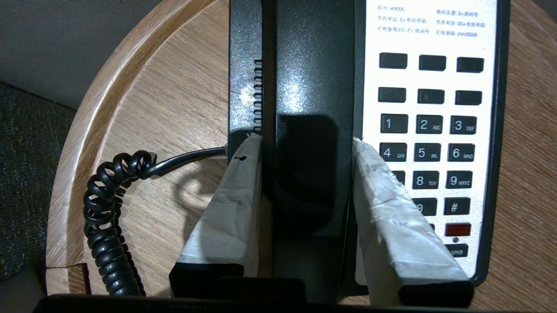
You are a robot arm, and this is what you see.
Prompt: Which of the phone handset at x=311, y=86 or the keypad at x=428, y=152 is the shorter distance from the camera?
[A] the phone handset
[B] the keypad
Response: [A] the phone handset

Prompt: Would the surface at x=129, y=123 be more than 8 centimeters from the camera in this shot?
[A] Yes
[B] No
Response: [A] Yes

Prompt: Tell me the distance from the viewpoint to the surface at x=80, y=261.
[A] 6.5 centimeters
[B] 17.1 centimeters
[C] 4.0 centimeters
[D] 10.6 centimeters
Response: [B] 17.1 centimeters

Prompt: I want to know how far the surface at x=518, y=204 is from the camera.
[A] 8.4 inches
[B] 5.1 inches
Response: [A] 8.4 inches

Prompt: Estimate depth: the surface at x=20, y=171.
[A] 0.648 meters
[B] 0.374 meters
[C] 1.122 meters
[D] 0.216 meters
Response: [B] 0.374 meters

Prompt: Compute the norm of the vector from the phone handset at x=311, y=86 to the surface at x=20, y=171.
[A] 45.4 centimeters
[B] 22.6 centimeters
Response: [A] 45.4 centimeters

